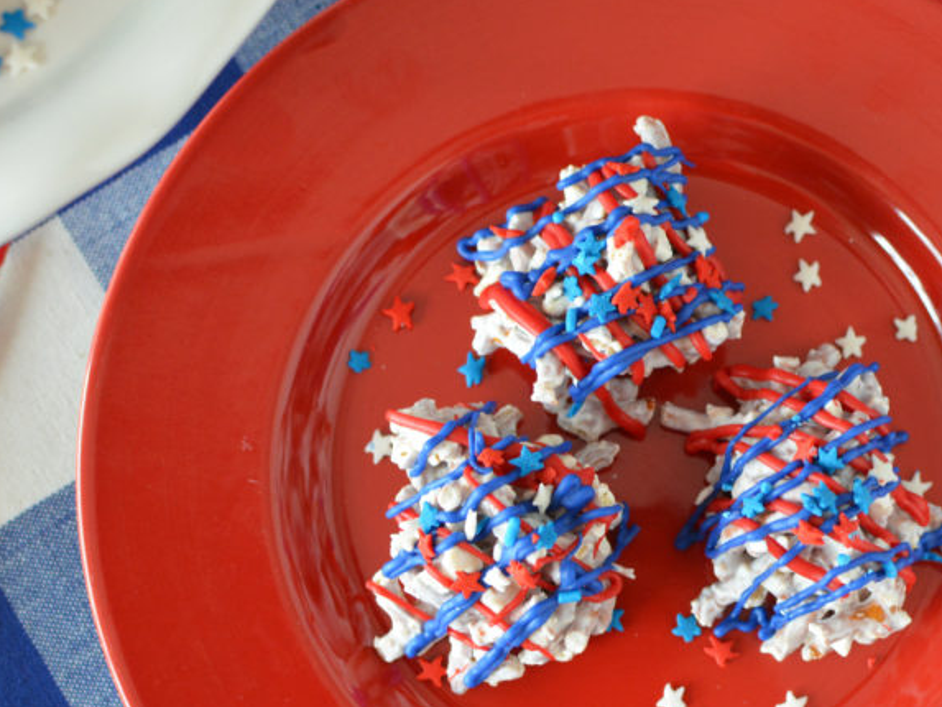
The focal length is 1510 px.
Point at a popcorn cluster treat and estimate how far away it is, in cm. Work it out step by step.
Pixel: (604, 286)
Endpoints: (553, 413), (664, 130)
Apparent size = √((664 - 553)² + (413 - 130)²) = 304 px
Physical size ≈ 5.6 cm
Depth = focal length × physical size / apparent size = 1510 × 5.6 / 304 = 27.8 cm
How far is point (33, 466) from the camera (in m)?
0.31
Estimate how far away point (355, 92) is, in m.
0.28
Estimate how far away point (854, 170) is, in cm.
29.4
